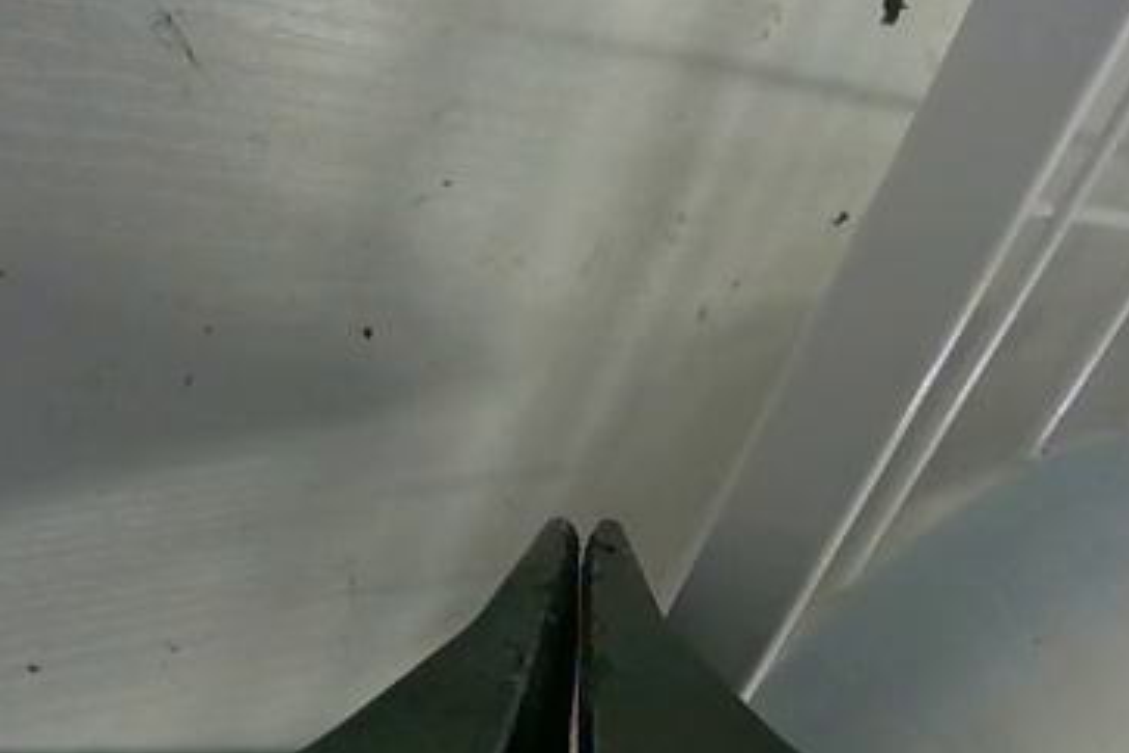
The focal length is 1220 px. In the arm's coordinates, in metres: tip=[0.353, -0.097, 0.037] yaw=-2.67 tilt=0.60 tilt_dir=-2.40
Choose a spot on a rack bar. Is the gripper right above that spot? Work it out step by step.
Rack bar: pixel (993, 228)
Where the gripper would land: (453, 450)
Offset right in the picture ≈ 0.031 m
Offset up in the picture ≈ 0.055 m
Picture right, in the arm's axes = (cos(yaw), sin(yaw)) = (cos(-2.67), sin(-2.67)) = (-0.891, -0.454)
Picture up, in the arm's axes = (-sin(yaw), cos(yaw)) = (0.454, -0.891)
Move = offset right × picture right + offset up × picture up = 0.031 × (-0.891, -0.454) + 0.055 × (0.454, -0.891) = (-0.003, -0.063) m
Goal = tip + move = (0.353, -0.097) + (-0.003, -0.063) = (0.350, -0.160) m
Length of the move = √((-0.003)² + (-0.063)²) = 0.063 m
Lined up (within 0.02 m)? 0.063 ≥ 0.02, so no
